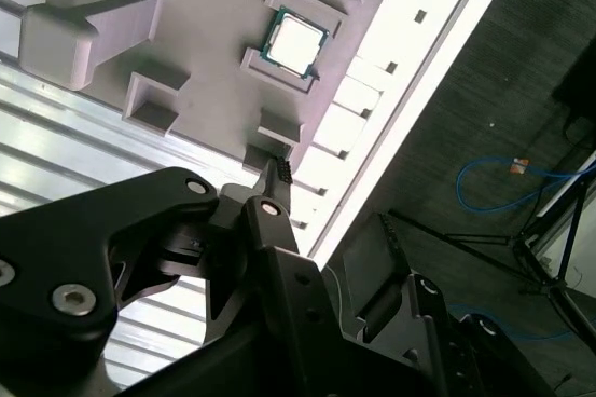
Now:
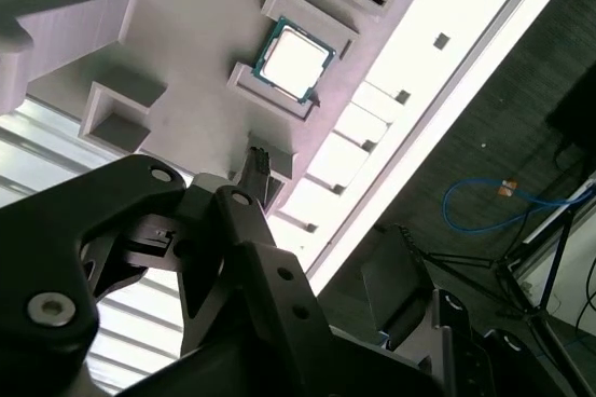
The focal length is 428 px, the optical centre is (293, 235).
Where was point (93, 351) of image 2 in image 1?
[137, 319]
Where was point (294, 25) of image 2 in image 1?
[293, 12]
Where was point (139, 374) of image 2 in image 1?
[178, 340]
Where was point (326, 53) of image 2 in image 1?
[321, 34]
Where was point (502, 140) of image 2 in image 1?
[510, 118]
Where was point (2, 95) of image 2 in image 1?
[80, 73]
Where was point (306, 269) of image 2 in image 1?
[320, 230]
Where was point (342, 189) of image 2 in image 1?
[345, 154]
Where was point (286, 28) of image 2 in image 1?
[286, 15]
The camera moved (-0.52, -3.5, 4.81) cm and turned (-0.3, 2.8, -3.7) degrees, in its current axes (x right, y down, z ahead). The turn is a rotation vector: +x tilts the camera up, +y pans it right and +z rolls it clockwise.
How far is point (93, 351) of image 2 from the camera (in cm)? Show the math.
Same point in image 1: (137, 319)
Lens distortion: small
Without the rotation = (137, 319) rotated by (0.3, -2.8, 3.7) degrees = (108, 307)
Parallax in y = 307 − 351 = -44 px
Pixels from centre = 307 − 235 = 72 px
Depth = (focal length × move down − pixels from centre × move ahead) ÷ parallax = (428 × (-3.5) − 72 × 4.81) ÷ (-44) = (-1498 − 346.32) ÷ (-44) = -1844.32 ÷ (-44) = 41.9 cm
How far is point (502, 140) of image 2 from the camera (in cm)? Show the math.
Same point in image 1: (510, 118)
Lens distortion: small
Without the rotation = (510, 118) rotated by (0.3, -2.8, 3.7) degrees = (492, 132)
Parallax in x = 492 − 502 = -10 px
Pixels from centre = 492 − 293 = 199 px
Depth = (focal length × move right − pixels from centre × move ahead) ÷ parallax = (428 × (-0.52) − 199 × 4.81) ÷ (-10) = (-222.56 − 957.19) ÷ (-10) = -1179.75 ÷ (-10) = 118.0 cm
